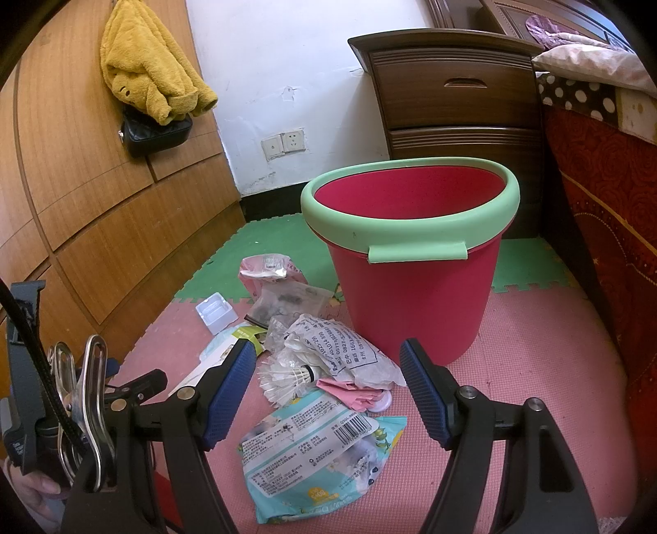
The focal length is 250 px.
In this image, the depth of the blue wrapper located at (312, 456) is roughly 22.5 centimeters.
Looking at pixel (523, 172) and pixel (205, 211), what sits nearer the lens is pixel (523, 172).
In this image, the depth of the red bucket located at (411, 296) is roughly 22.6 centimeters.
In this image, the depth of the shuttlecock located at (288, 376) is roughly 32.3 centimeters.
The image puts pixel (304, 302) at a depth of 46.3 centimeters.
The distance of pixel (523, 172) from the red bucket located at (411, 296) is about 51.3 centimeters.
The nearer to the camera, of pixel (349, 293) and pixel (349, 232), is pixel (349, 232).
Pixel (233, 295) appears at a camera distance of 63.0 centimeters.
